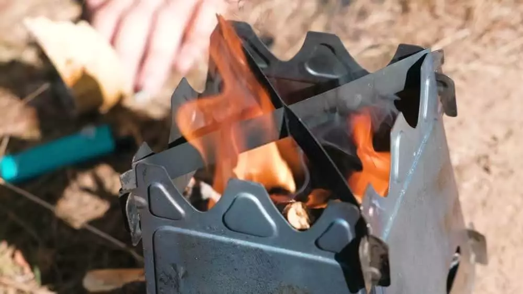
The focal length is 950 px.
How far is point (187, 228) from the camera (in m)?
0.454
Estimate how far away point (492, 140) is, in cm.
73.2
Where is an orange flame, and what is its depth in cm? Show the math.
Position in the image: (232, 111)
Endpoints: (218, 15), (251, 180)
Apparent size = sqrt((251 - 218)^2 + (180 - 15)^2) = 168 px
Real size: about 9.0 cm
Distance = focal length * real size / apparent size = 950 * 9.0 / 168 = 50.9 cm
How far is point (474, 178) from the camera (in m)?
0.698
